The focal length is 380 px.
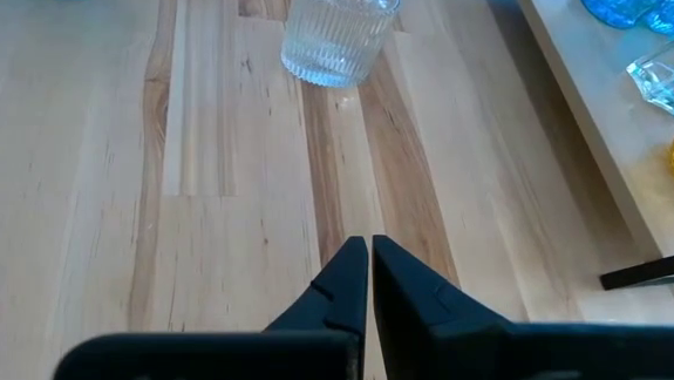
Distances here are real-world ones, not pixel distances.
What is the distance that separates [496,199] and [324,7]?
0.585 ft

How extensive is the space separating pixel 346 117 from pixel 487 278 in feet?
0.473

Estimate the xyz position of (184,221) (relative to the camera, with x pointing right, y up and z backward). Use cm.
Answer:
(-8.4, -1.7, -20.9)

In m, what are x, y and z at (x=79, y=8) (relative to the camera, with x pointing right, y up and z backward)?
(-0.175, 0.123, -0.251)

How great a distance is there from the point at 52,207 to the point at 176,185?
6.1 centimetres

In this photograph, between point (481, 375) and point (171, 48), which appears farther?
point (171, 48)

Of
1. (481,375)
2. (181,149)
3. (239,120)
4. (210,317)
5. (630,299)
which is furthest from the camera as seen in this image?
(630,299)

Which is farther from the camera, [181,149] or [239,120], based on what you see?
[239,120]

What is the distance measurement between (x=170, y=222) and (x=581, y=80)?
31.6cm

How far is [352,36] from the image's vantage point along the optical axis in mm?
248

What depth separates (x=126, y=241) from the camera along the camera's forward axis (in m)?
0.195

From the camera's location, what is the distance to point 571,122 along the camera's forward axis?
1.128 ft

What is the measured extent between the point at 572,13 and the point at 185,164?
358 mm

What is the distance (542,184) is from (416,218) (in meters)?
0.120

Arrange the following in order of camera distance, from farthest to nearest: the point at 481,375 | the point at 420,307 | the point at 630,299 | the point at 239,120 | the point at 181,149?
1. the point at 630,299
2. the point at 239,120
3. the point at 181,149
4. the point at 420,307
5. the point at 481,375

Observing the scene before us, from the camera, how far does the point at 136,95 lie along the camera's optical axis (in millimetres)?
235

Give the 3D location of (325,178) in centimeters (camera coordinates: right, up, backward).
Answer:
(-0.8, 0.7, -24.6)

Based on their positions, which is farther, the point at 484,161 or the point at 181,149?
the point at 484,161

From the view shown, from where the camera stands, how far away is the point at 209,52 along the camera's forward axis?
26.6 centimetres

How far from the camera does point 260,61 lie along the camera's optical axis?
27.5cm

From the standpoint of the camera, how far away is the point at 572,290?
0.261m

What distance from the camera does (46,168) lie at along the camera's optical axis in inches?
7.88

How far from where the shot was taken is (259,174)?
0.769ft
